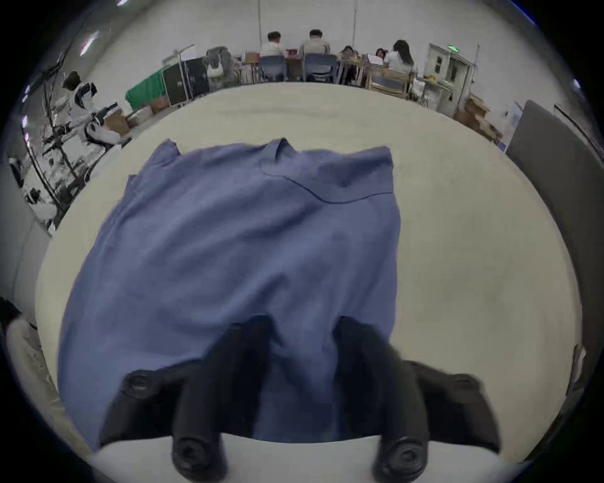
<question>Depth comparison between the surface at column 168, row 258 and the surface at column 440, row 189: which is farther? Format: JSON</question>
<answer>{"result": "surface at column 440, row 189"}</answer>
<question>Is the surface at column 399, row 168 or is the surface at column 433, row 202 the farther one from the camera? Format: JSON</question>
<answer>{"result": "surface at column 399, row 168"}</answer>
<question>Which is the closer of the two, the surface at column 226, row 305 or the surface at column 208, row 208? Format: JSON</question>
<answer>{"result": "surface at column 226, row 305"}</answer>
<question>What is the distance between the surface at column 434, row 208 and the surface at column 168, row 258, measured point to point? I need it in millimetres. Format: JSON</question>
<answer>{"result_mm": 291}</answer>
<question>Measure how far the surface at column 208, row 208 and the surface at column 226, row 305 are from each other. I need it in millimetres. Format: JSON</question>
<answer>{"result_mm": 104}</answer>
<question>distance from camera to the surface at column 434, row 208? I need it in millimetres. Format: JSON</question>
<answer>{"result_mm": 161}</answer>
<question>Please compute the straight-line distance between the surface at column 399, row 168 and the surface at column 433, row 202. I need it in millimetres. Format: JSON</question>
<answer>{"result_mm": 66}</answer>
